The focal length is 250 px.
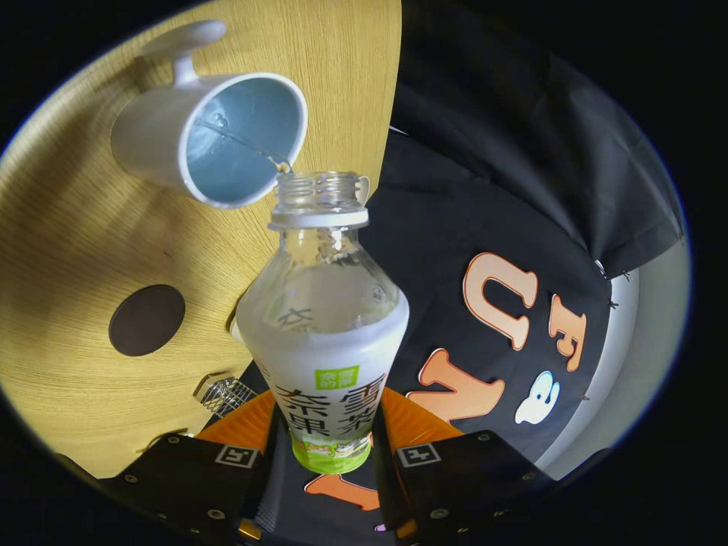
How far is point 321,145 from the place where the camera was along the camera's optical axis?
33.0 cm

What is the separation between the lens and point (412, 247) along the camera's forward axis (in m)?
0.705

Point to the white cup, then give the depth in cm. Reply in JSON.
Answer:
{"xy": [214, 136], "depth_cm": 11.7}

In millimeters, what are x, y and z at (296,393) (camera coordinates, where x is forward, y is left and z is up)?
(74, 22, -48)

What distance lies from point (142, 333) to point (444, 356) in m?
0.628

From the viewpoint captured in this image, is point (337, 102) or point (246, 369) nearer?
point (337, 102)

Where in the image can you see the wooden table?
[58,250]

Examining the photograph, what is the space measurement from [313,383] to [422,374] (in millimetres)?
575

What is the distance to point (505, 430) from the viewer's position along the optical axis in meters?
0.527

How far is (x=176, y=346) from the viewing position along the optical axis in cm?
24.2

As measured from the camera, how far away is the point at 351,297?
7.2 centimetres

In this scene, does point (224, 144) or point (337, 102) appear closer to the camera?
point (224, 144)

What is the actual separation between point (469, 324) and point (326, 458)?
619 mm

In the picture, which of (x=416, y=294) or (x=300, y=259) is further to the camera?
(x=416, y=294)

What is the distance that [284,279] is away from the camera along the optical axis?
0.073 metres

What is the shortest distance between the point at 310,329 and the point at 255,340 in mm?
19

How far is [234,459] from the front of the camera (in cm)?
5.2

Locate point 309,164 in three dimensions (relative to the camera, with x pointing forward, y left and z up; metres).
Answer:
(0.330, 0.076, 0.186)

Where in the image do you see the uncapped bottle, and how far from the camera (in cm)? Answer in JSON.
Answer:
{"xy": [324, 334], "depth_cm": 6.5}

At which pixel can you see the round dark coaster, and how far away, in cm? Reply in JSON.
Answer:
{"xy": [146, 320], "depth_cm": 17.2}

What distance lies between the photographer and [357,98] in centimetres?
31.9
